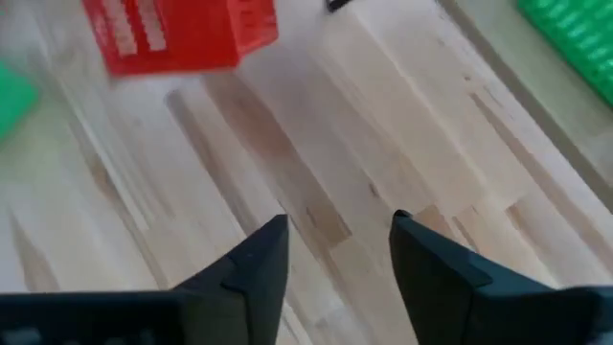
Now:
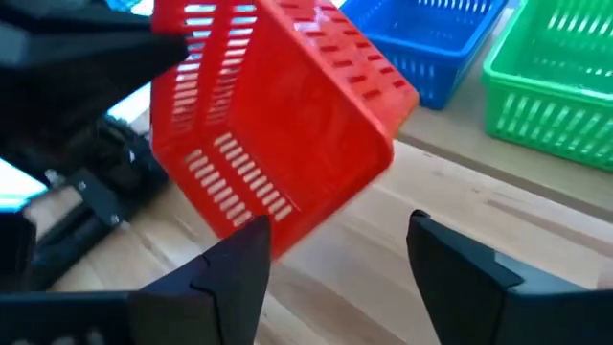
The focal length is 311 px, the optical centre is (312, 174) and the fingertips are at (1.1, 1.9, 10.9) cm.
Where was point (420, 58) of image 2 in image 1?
out of view
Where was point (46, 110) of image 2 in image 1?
out of view
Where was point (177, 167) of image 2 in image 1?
out of view
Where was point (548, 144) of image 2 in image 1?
[570, 41]
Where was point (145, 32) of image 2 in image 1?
out of view
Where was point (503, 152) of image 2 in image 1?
[517, 36]
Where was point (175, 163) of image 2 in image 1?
out of view
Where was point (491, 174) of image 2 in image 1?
[492, 65]
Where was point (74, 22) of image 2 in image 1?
out of view
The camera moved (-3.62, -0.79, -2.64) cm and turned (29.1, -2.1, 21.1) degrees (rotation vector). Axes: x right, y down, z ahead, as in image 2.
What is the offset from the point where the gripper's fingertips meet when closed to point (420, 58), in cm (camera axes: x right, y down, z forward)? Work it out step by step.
Match in image 1: out of view, so can't triangulate
Depth ≈ 24.2 cm
Right of the camera = (x - centre x) · depth / focal length = (420 - 312) · 24.2 / 311 = 8.4 cm
Down from the camera = (y - centre y) · depth / focal length = (58 - 174) · 24.2 / 311 = -9.0 cm
From the fingertips = (right, down, depth) - fingertips = (8.4, -9.0, 24.2) - (1.1, 1.9, 10.9) = (7.3, -10.9, 13.3) cm
Between the fingers? no
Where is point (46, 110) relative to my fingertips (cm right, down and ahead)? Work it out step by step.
Match in image 1: out of view, so can't triangulate
Depth ≈ 13.1 cm
Right of the camera ≈ -11.4 cm
Down from the camera ≈ -2.7 cm
From the fingertips = (right, down, depth) - fingertips = (-11.4, -2.7, 13.1) - (1.1, 1.9, 10.9) = (-12.5, -4.6, 2.2) cm
Between the fingers? no
